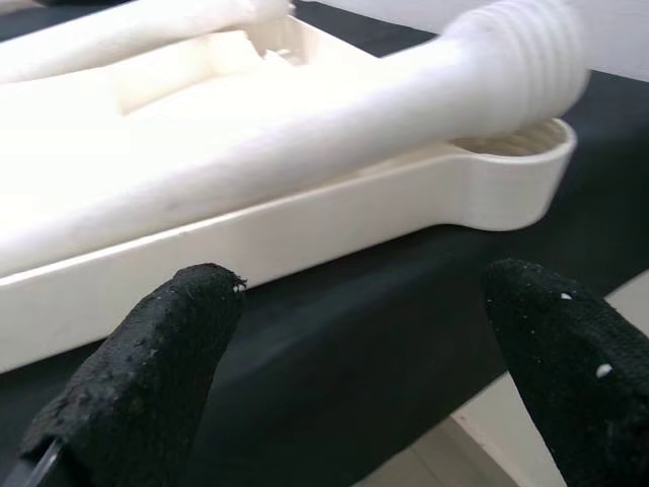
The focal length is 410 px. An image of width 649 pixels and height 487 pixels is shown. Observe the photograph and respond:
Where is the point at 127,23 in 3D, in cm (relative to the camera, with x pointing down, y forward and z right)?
(-16.3, 30.4, -14.9)

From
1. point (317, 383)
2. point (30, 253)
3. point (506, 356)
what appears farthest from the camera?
point (317, 383)

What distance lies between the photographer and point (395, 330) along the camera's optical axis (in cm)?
17.6

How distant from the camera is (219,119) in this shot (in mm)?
151

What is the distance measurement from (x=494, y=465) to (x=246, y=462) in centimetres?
73.8

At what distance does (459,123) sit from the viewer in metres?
0.156

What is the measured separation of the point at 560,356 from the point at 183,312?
66 millimetres

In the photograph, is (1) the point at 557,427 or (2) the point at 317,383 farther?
(2) the point at 317,383

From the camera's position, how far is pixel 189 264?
0.466ft

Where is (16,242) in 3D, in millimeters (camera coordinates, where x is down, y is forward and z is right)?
(0, 125, -95)

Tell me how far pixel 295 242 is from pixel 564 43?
12.1 cm

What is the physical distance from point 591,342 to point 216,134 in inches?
4.85

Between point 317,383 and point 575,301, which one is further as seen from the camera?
point 317,383

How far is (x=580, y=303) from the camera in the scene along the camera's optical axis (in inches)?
2.79

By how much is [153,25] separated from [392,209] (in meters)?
0.264

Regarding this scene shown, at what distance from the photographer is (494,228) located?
18.2 cm

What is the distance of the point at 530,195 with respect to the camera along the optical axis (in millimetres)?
170

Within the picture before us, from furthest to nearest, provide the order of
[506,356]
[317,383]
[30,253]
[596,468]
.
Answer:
[317,383]
[30,253]
[506,356]
[596,468]

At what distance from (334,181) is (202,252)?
5.4cm

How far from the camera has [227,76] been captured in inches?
12.29

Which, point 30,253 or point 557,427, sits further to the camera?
point 30,253

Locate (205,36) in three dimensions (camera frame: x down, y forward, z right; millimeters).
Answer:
(-164, 327, -97)

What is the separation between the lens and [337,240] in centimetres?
16.6
